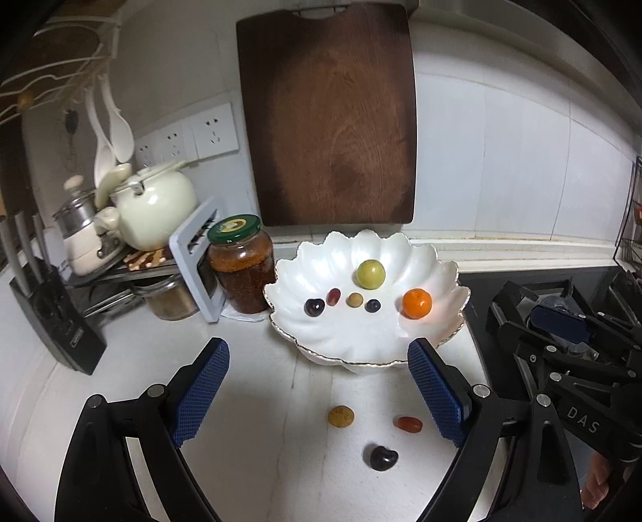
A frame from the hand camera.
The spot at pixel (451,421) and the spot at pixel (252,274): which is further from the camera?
The spot at pixel (252,274).
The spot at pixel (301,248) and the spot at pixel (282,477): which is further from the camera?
The spot at pixel (301,248).
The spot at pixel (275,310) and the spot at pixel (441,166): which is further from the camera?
The spot at pixel (441,166).
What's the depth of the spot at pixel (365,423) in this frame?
Roughly 236 mm.
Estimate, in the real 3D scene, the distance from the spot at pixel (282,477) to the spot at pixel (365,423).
Roughly 111 mm.
